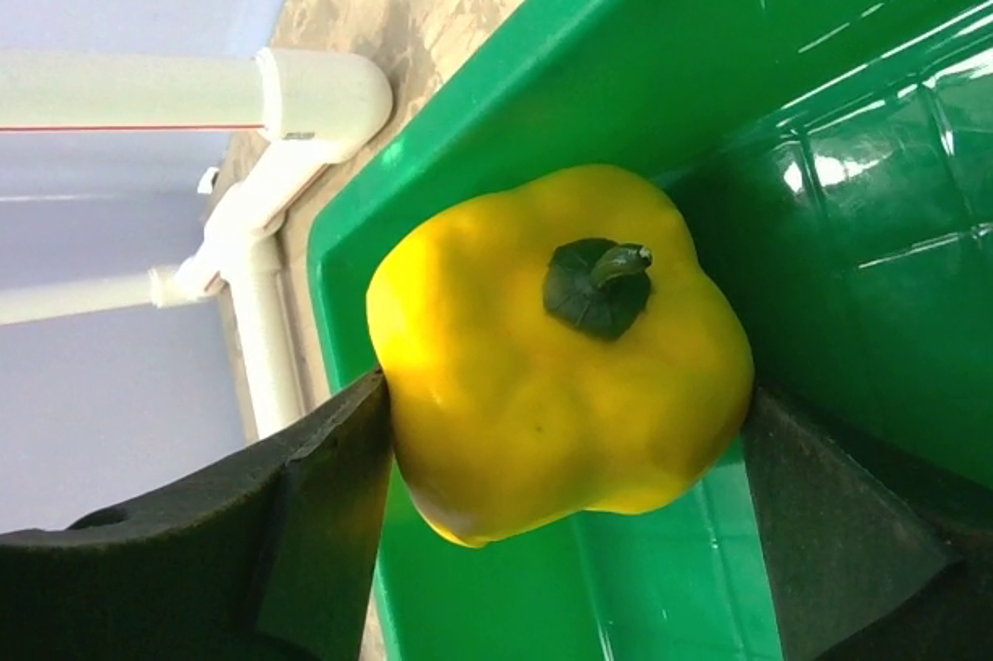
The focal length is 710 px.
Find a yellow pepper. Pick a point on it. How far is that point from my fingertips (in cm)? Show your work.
Where the fingertips would meet: pixel (572, 406), depth ≈ 14.8 cm
Yellow pepper: pixel (561, 344), depth ≈ 12.4 cm
Forward = object depth - fingertip depth = 12.4 - 14.8 = -2.4 cm
Right of the fingertips ≈ -0.2 cm
Down from the fingertips ≈ -1.5 cm
Straight-line distance = √(forward² + right² + down²) = √((-2.4)² + (-0.2)² + (-1.5)²) = 2.8 cm
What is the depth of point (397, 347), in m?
0.124
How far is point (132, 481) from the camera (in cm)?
55.0
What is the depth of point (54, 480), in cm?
52.4
